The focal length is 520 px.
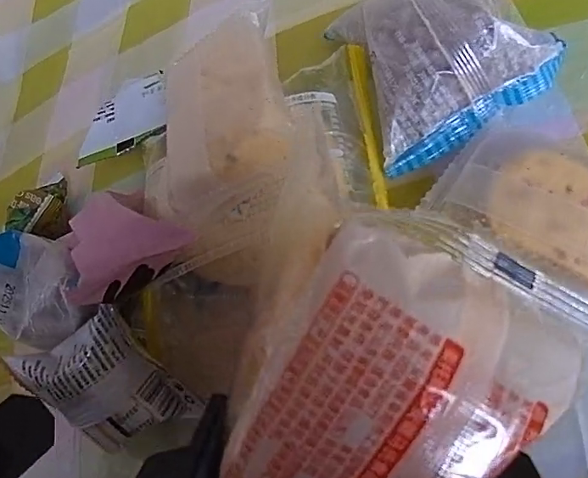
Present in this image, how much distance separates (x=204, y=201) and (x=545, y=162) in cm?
10.2

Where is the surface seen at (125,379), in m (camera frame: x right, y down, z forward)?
(-0.052, 0.042, 0.150)

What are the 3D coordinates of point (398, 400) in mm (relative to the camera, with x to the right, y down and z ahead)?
(16, 25, 76)

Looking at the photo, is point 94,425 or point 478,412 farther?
point 94,425

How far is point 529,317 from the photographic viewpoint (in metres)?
0.08

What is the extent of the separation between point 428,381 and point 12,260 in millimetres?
172

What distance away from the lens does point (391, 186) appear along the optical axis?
18.7 cm

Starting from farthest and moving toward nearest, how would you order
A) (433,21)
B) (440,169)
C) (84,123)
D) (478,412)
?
(84,123)
(440,169)
(433,21)
(478,412)

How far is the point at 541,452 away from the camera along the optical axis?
5.08 inches

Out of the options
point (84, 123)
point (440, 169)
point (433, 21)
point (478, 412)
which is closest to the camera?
point (478, 412)

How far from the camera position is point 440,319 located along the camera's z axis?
3.07 inches

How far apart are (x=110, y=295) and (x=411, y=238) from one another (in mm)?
105

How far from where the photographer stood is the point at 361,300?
0.268 feet

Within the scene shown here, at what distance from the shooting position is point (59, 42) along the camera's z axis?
0.37 meters

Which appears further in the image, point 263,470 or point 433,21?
point 433,21

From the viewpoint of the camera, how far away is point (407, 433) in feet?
0.25

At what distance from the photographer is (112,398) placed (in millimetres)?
150

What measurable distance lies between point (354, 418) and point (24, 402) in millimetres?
103

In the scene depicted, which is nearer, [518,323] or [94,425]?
[518,323]

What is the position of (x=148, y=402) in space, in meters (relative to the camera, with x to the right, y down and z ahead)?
(-0.046, 0.050, 0.153)

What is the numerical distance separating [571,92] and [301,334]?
15.2cm

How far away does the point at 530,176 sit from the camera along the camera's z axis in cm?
14.5

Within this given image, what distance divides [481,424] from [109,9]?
38.7cm
